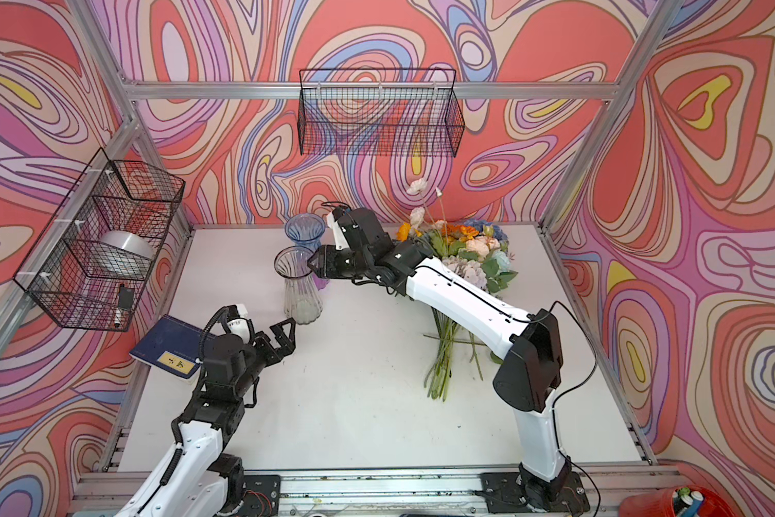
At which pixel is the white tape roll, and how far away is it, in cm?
(126, 254), 71.2 cm
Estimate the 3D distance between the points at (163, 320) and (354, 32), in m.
0.860
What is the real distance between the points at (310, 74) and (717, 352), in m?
1.019
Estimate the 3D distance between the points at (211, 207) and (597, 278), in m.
1.170
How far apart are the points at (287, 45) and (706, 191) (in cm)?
91.6
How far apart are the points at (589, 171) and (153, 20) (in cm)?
117.6
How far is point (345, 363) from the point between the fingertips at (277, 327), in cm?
20.8
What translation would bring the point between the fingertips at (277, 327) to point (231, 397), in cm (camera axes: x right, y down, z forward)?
-3.8, 8.3, -20.2
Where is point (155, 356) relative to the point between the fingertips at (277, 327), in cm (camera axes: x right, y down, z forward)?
-31.2, 8.5, 8.0
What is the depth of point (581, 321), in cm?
107.1
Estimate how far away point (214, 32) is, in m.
0.849
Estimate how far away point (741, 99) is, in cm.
65.1
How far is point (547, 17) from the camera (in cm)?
83.4
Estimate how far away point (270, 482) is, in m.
0.754
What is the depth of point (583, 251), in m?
1.096
